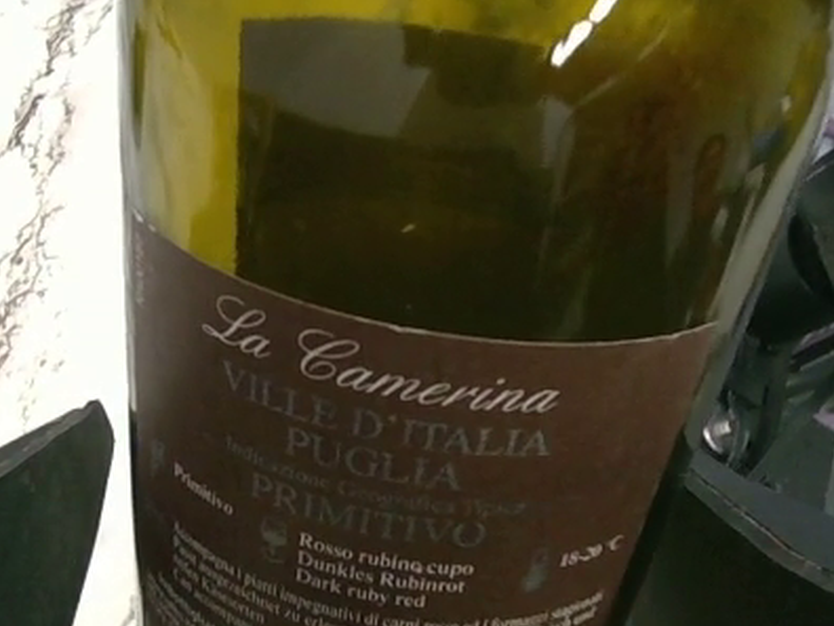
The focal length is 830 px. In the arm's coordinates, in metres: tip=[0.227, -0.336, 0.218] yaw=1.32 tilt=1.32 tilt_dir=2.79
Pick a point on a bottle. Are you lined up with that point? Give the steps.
Bottle: pixel (479, 83)
Where the gripper would land, going straight down: (352, 431)
Offset right in the image: about -0.023 m (as if seen from straight overhead; perspective puts the point's pixel right of the landing spot)
Offset up in the image: about -0.004 m
Image right, in the arm's axes = (cos(yaw), sin(yaw)) = (cos(1.32), sin(1.32)) = (0.248, 0.969)
Image up, in the arm's axes = (-sin(yaw), cos(yaw)) = (-0.969, 0.248)
Move = offset right * image right + offset up * image up = -0.023 * (0.248, 0.969) + (-0.004) * (-0.969, 0.248) = (-0.002, -0.023) m
New position = tip + move = (0.227, -0.336) + (-0.002, -0.023) = (0.225, -0.359) m
Length of the move = sqrt((-0.002)^2 + (-0.023)^2) = 0.023 m
Lined up (within 0.02 m)? 0.023 >= 0.02, so no
